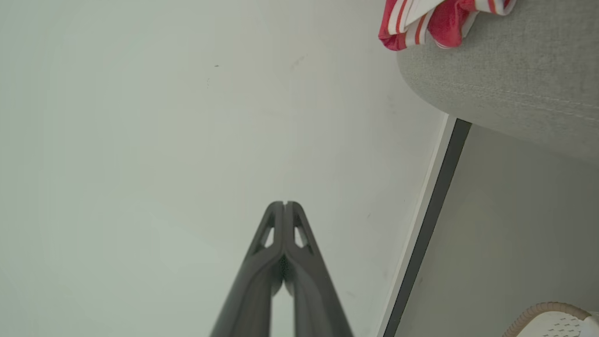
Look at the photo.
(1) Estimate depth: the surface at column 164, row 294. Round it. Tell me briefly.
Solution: Close to 76 cm.
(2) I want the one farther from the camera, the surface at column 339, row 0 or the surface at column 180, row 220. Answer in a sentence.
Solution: The surface at column 180, row 220 is further.
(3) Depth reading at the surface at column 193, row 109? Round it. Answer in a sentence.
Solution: The depth is 61 cm.
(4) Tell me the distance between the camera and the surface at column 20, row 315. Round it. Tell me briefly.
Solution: Somewhere near 73 cm.
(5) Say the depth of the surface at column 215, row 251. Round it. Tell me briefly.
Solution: 73 cm or so.
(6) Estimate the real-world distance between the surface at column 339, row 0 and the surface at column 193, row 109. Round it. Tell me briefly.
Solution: ~37 cm
